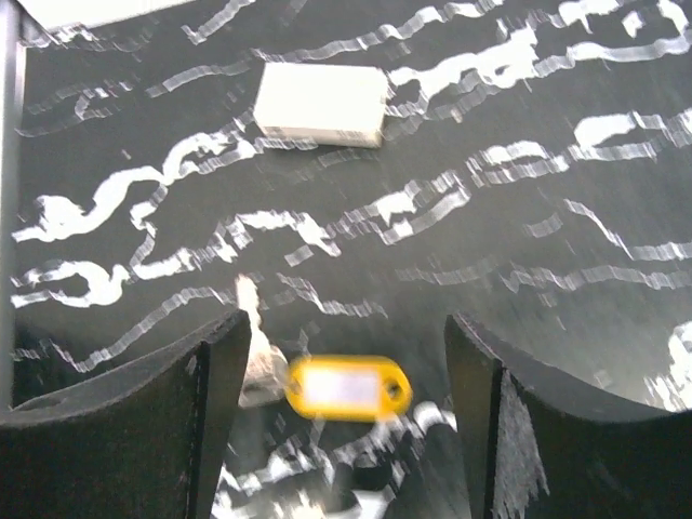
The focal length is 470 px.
What's the camera depth reading for the yellow-headed key at (348,387)?
Options: 18 cm | 37 cm
18 cm
Give me the range from the camera to the point at (211,356).
Options: 23 cm | 11 cm
11 cm
Measured from the camera, is the point at (630,281) farther than the point at (271,117)?
Options: Yes | No
No
Need to know the nearer one: the point at (661,280) or the point at (106,225).
Options: the point at (106,225) | the point at (661,280)
the point at (661,280)
In this picture, how far from the camera is the point at (209,223)?
Options: 33 cm | 22 cm
22 cm
Tell me the distance from the viewpoint to the point at (90,167).
Options: 24 cm | 38 cm
24 cm
